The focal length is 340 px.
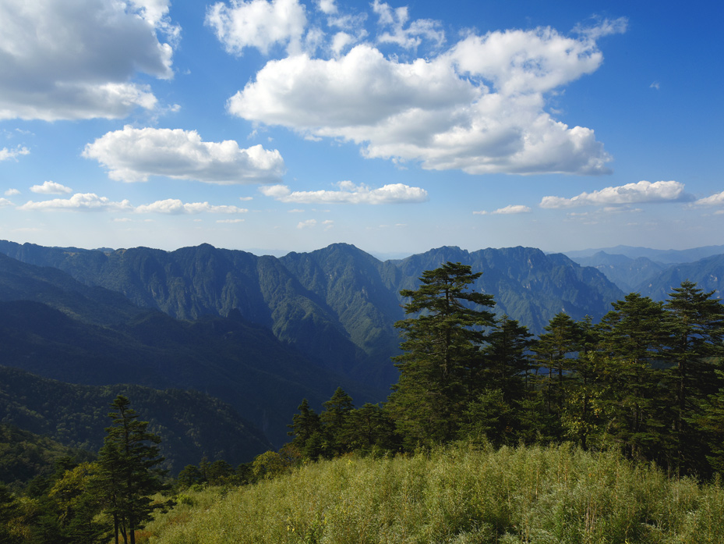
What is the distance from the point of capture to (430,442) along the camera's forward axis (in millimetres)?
22108

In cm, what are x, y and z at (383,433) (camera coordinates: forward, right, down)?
(3287, 210, 1566)

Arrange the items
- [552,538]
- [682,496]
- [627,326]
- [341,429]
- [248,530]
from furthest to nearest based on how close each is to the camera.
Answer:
[341,429], [627,326], [248,530], [682,496], [552,538]

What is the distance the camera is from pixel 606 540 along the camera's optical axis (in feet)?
20.9

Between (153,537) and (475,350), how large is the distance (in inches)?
997

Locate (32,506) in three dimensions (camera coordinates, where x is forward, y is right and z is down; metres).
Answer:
(38.16, -35.77, 25.65)

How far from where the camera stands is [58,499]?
39.6 metres

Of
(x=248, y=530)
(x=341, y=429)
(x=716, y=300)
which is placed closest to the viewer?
(x=248, y=530)

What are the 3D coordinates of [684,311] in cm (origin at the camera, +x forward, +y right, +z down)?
(2372, 2303, 286)

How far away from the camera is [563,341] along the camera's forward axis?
2680 cm

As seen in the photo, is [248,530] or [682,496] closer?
[682,496]

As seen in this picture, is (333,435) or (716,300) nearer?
(716,300)

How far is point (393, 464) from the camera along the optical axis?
44.5 feet

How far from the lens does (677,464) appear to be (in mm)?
20021

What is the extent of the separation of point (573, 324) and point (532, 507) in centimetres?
2855

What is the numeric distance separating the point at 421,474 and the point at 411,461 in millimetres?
1908

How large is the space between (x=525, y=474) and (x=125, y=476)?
27574mm

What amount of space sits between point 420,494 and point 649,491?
5.86 m

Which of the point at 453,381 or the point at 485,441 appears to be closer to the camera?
the point at 485,441

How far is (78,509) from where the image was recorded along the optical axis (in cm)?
2876

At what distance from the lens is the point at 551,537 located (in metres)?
6.29

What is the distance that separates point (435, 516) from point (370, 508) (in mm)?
1510

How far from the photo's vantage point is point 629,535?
6809mm
